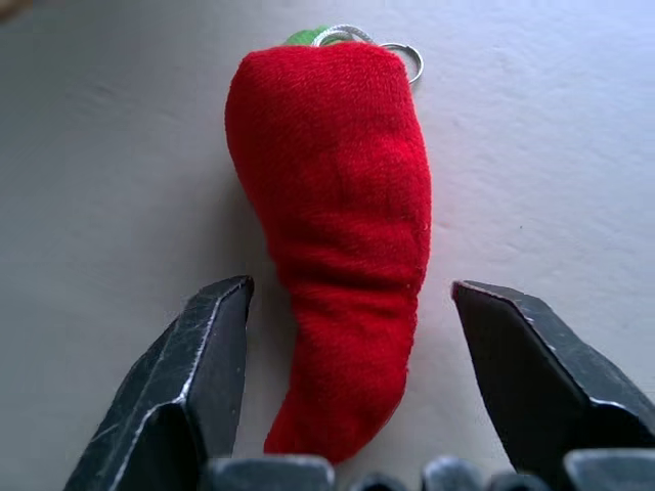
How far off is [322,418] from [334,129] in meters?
0.065

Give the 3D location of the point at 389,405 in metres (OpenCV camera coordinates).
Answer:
(0.015, 0.036, 0.092)

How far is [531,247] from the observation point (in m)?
0.122

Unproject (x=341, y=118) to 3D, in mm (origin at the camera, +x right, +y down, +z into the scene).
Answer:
(4, -30, 94)

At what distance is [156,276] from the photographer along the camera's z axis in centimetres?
12.1

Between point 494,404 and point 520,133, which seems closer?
point 494,404

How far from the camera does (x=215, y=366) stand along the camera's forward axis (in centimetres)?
7.0

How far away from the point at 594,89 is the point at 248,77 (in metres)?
0.120

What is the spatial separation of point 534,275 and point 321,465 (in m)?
0.092

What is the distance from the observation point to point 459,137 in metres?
0.133

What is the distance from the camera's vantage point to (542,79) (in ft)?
0.456

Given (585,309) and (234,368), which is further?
(585,309)

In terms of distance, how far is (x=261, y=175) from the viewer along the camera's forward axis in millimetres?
98

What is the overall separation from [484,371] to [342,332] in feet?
0.103

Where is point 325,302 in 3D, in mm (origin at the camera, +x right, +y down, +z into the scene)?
(1, 13, 93)

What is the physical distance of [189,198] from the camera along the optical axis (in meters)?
0.127

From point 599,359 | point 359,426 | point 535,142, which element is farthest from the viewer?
point 535,142

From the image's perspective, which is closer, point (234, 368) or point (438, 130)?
point (234, 368)

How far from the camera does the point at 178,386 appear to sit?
0.061 m

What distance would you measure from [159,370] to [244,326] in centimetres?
2.8

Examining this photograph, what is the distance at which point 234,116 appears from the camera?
99 mm

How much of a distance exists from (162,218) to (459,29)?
0.122 meters

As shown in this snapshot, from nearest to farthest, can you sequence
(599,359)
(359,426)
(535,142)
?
(599,359)
(359,426)
(535,142)
